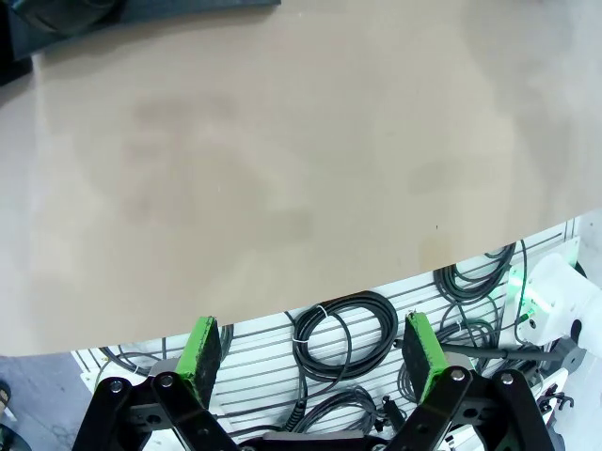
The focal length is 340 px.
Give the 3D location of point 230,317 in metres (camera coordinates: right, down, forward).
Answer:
(-0.071, 0.093, 0.340)

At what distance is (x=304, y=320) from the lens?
1.671 ft

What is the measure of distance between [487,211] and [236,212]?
10.95 inches

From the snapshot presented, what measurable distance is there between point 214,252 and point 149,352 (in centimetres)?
29.9

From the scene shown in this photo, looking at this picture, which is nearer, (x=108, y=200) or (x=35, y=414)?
(x=108, y=200)

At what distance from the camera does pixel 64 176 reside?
0.26 meters

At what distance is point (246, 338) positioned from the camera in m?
0.52

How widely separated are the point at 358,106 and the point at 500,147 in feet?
0.58

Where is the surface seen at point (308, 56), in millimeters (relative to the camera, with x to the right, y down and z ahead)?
(7, -148, 269)

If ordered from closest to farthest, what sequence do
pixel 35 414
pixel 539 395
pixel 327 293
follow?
pixel 327 293
pixel 539 395
pixel 35 414

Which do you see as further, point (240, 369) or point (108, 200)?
point (240, 369)

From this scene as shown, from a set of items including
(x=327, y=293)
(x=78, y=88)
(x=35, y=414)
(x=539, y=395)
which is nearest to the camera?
(x=78, y=88)

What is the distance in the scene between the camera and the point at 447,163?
1.060 feet

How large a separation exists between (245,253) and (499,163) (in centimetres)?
29.3

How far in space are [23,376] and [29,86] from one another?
191.2cm

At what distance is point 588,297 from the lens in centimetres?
44.5

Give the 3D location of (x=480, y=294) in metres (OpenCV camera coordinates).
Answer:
(0.334, 0.123, 0.560)

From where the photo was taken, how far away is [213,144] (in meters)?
0.28

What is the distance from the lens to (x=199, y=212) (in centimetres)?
29.9

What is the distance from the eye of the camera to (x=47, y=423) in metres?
1.41

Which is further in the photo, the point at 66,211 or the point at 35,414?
the point at 35,414

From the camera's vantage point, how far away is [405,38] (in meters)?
0.27

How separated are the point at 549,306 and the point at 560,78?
42.0 cm
